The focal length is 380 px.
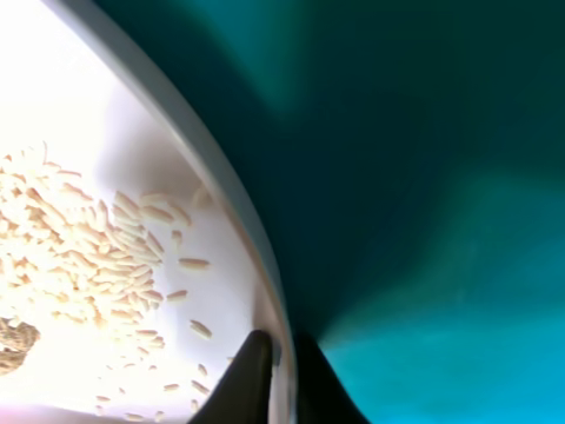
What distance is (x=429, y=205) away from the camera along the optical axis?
6.9 cm

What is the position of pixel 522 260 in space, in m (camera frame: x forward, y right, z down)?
(0.070, 0.044, 0.009)

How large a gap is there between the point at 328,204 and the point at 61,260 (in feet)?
0.20

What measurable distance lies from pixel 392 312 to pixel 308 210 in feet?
0.10

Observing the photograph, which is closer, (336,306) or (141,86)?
(141,86)

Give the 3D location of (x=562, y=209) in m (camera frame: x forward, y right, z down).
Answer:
(0.063, 0.046, 0.000)

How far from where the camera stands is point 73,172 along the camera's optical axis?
74 mm

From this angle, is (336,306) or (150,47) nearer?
(150,47)

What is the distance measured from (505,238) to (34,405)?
170 mm

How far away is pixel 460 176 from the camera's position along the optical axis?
6.4 centimetres

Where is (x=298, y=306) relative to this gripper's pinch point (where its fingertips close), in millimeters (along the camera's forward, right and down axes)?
(-3, 5, -11)

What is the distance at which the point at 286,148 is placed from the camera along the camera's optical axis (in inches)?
2.73

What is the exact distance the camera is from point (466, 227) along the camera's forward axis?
0.227ft

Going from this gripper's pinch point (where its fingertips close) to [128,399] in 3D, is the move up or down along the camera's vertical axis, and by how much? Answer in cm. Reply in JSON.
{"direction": "down", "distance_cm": 2.7}

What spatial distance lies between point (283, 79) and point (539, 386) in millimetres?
90

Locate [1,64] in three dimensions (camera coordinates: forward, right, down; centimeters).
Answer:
(6.3, -4.7, -2.5)

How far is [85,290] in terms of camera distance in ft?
0.29

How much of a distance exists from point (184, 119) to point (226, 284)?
3.9 centimetres

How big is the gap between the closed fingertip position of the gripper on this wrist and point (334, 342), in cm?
1.5

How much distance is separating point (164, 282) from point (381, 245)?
0.163 ft

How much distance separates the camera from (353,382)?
104 millimetres

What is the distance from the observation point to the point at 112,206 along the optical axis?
0.08 m

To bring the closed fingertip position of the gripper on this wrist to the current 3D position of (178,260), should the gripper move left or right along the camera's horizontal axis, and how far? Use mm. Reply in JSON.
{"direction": "left", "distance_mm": 22}

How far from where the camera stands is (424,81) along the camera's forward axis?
0.06 m
